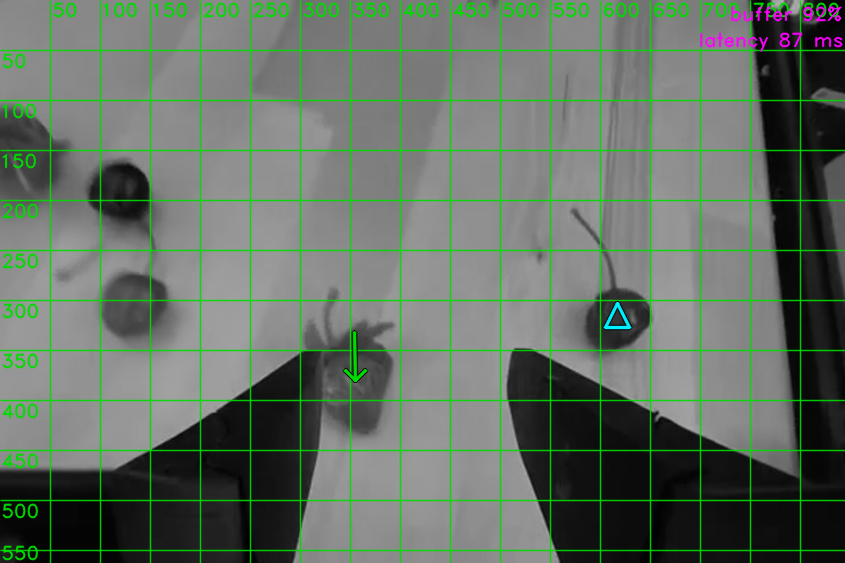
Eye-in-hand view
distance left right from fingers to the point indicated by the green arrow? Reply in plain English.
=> 11 mm to the left.
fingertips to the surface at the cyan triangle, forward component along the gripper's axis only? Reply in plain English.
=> Still 99 mm.
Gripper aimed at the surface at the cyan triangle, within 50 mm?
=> no
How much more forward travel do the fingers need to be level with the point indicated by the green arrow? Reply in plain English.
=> Approximately 56 mm.
